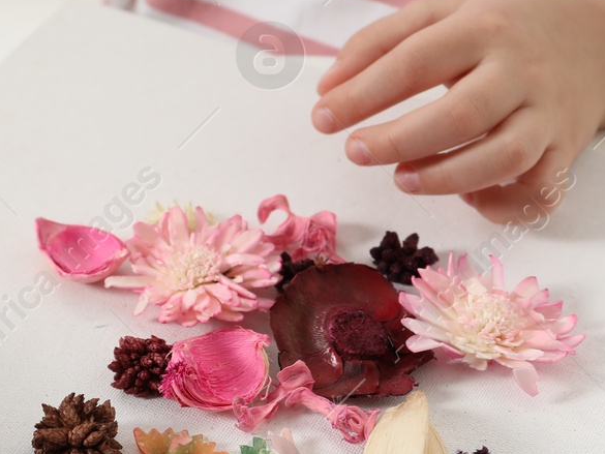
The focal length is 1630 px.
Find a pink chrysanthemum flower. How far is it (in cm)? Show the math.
Pixel: (486, 319)
Edges: (399, 294), (579, 342)
Apparent size = sqrt((579 - 399)^2 + (342 - 294)^2) = 186 px
Physical size: about 5.4 cm
Depth = focal length * physical size / apparent size = 1630 * 5.4 / 186 = 47.3 cm
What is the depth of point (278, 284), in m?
0.492
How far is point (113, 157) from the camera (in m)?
0.544
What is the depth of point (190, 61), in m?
0.582
